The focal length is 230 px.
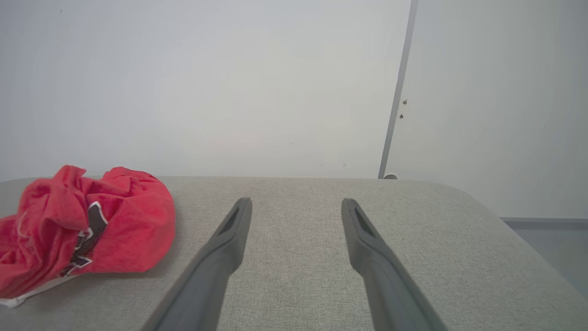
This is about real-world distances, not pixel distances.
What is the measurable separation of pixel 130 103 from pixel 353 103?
554mm

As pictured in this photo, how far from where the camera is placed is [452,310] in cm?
21.9

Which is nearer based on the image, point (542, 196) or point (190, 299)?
point (190, 299)

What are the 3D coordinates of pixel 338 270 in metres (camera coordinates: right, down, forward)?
(0.051, 0.117, 0.256)

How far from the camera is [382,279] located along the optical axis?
0.067 meters

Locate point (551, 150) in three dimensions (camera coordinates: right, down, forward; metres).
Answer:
(0.773, -0.045, 0.653)

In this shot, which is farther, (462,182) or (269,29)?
(462,182)

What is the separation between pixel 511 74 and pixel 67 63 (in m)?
1.098

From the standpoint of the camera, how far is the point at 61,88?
543mm

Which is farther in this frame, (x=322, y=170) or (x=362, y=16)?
(x=322, y=170)

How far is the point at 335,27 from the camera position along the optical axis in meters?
0.487

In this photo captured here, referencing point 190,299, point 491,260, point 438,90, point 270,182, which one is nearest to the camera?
point 190,299

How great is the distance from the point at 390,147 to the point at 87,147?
85.5 cm

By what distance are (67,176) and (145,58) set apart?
0.409m

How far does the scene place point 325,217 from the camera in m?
0.336

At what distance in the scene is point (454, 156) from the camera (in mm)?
672

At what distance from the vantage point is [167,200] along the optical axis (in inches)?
11.76

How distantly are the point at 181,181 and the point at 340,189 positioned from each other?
0.307m

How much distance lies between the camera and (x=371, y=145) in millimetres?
606

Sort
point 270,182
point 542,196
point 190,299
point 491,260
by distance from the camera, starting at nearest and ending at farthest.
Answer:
point 190,299 < point 491,260 < point 270,182 < point 542,196

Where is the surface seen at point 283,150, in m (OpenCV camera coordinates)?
(-0.027, -0.041, 0.614)

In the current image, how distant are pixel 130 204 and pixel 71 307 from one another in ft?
0.373

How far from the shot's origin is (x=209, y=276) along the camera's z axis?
7.2 cm
